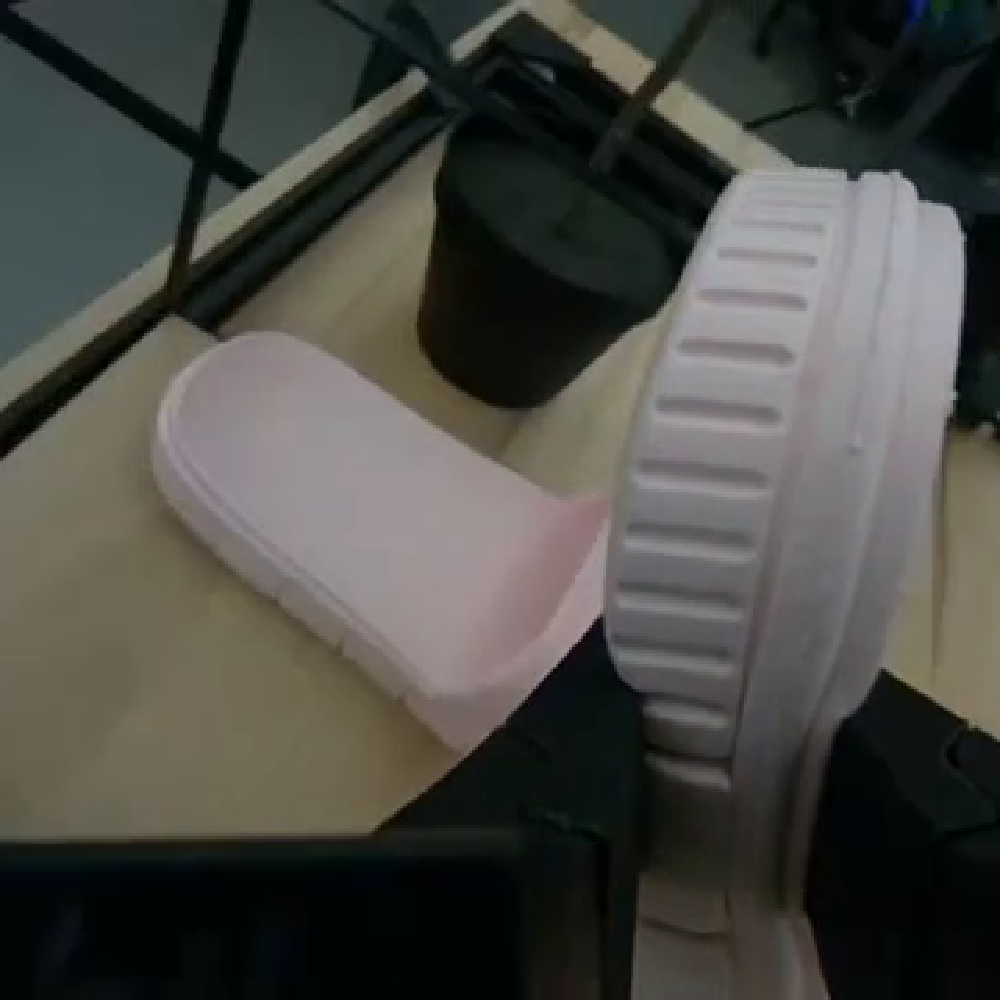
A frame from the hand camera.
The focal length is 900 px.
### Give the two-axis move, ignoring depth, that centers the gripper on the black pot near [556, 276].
Adjust 3.9cm left and 1.9cm up.

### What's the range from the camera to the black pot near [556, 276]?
Roughly 37.0cm from the viewpoint.

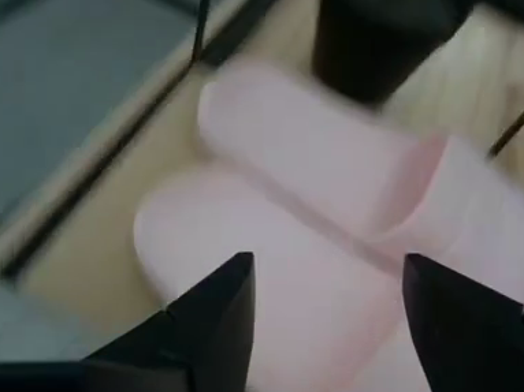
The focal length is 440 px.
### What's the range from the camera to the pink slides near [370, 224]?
Roughly 22.2cm from the viewpoint.

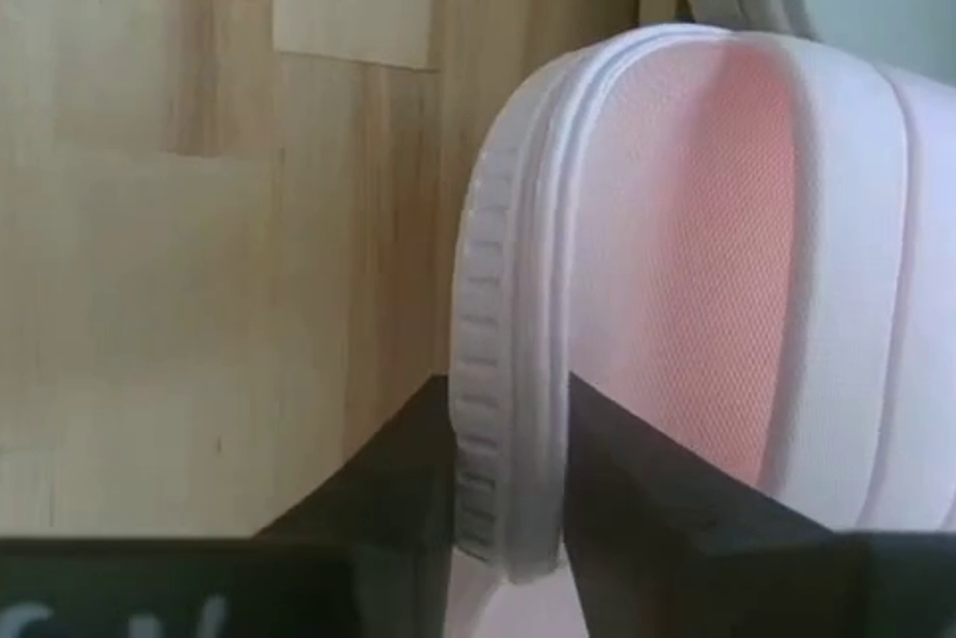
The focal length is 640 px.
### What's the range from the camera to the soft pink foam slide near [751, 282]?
Roughly 10.9cm from the viewpoint.

